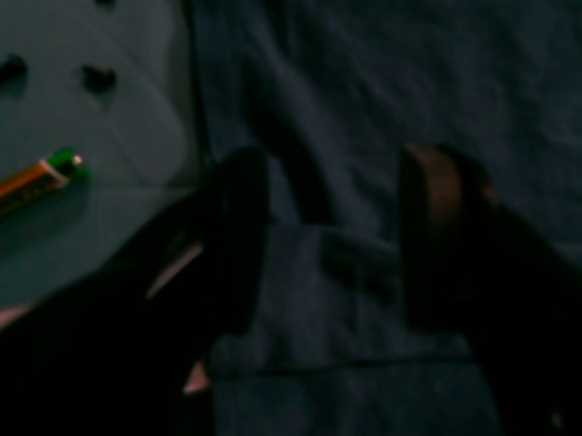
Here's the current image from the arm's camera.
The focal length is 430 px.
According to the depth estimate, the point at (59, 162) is 8 inches from the camera.
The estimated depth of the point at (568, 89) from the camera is 7 inches.
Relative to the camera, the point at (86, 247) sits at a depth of 8 inches.
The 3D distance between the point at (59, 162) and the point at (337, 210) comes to 5 inches.
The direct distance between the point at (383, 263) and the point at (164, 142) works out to 4 inches.
